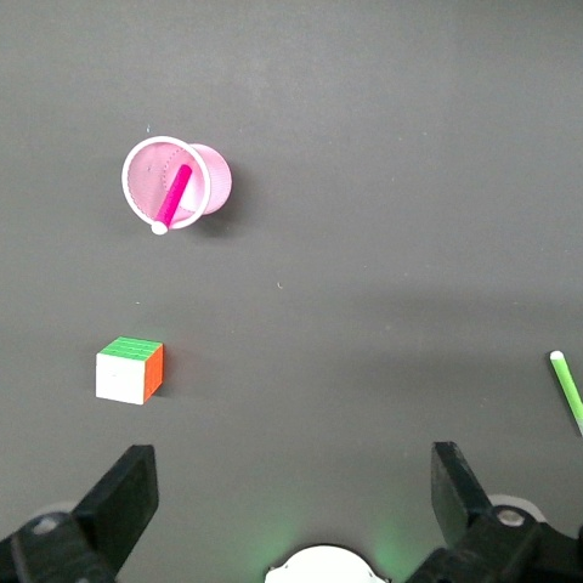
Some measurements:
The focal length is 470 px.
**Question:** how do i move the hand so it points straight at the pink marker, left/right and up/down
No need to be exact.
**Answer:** Correction is 15 centimeters left and 11 centimeters up.

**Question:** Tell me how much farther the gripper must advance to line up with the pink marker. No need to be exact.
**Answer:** About 31 centimeters, forward only.

